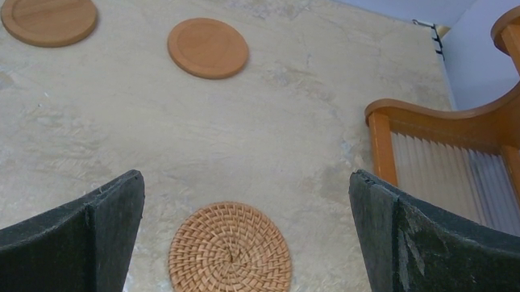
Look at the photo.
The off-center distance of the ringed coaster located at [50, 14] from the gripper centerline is 20.7 centimeters to the left.
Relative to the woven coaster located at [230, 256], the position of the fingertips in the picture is higher.
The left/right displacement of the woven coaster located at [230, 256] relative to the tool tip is 1.4 centimeters to the left.
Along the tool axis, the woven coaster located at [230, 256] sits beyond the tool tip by 2.0 centimeters.
